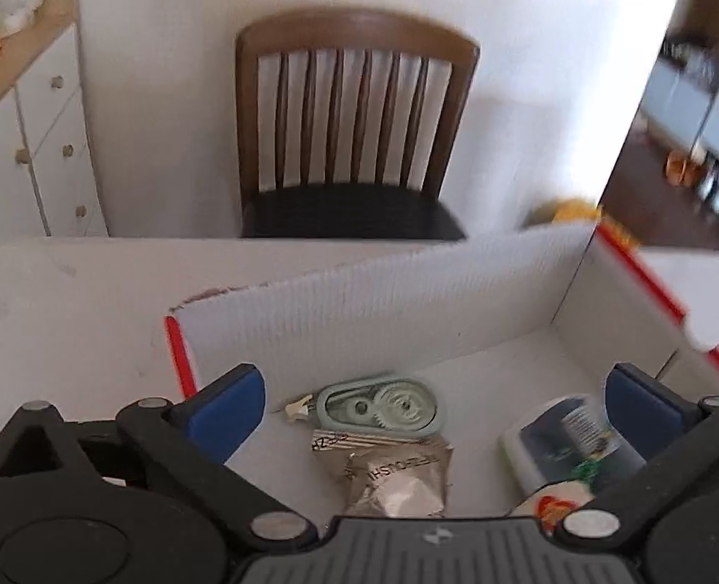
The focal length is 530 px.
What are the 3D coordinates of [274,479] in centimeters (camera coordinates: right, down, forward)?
(-5.2, 11.1, 30.0)

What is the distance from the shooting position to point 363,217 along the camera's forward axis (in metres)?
1.024

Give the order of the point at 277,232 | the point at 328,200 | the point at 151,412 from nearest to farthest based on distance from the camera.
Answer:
the point at 151,412
the point at 277,232
the point at 328,200

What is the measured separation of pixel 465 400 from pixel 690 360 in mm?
152

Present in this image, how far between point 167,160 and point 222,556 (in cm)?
113.9

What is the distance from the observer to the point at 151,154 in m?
1.059

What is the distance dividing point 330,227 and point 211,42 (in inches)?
16.91

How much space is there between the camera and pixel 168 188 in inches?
44.29

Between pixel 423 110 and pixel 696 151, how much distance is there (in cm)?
201.3

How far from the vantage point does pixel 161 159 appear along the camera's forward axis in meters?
1.073

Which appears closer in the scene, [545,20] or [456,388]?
[456,388]

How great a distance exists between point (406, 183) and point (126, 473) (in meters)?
1.073

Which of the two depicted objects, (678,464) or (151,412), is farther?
(151,412)

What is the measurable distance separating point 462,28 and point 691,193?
6.076ft

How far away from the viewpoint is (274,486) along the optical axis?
0.971ft

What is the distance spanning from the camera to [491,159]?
1.215 m

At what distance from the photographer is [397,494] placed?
0.255 m

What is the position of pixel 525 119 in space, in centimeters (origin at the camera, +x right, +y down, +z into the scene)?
(38.2, -39.9, 114.7)

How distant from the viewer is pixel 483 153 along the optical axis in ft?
3.931

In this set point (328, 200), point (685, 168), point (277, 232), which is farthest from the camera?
point (685, 168)

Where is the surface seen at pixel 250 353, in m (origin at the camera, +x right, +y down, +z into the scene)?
(-0.059, 0.033, 0.282)

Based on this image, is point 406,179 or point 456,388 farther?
point 406,179

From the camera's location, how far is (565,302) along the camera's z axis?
0.384m
